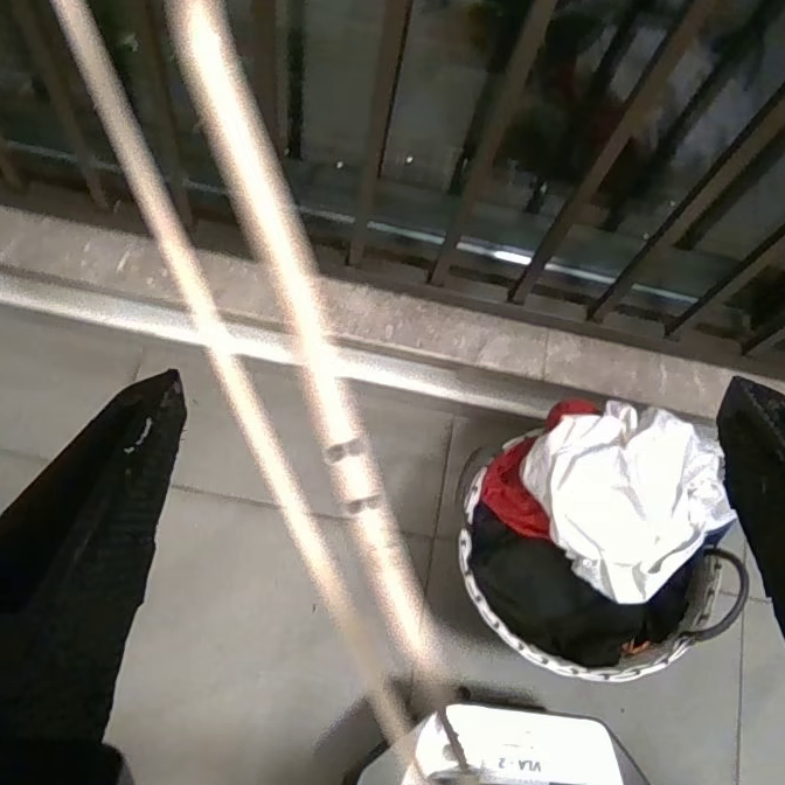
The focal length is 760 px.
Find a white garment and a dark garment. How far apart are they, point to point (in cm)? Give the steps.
White garment: pixel (622, 469), depth ≈ 97.3 cm
Dark garment: pixel (554, 609), depth ≈ 105.5 cm
Offset across the image ≈ 21.1 cm
Depth offset = 105.5 - 97.3 = 8.2 cm
Straight-line distance = sqrt(offset across the image^2 + depth offset^2) = sqrt(21.1^2 + 8.2^2) = 22.6 cm
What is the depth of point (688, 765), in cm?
132.1
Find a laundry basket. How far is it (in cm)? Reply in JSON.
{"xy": [652, 659], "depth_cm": 103.1}
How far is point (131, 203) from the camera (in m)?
1.131
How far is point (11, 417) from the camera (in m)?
1.358
